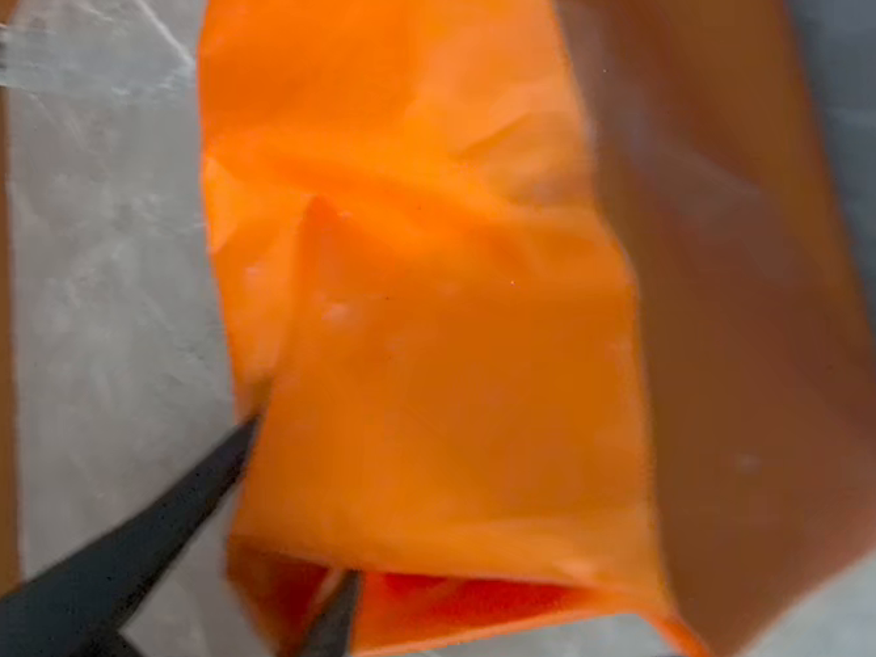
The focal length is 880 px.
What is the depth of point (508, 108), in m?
0.15
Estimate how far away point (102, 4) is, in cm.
57.5
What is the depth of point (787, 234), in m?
0.16
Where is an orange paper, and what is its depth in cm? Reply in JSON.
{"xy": [547, 310], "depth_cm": 14.1}
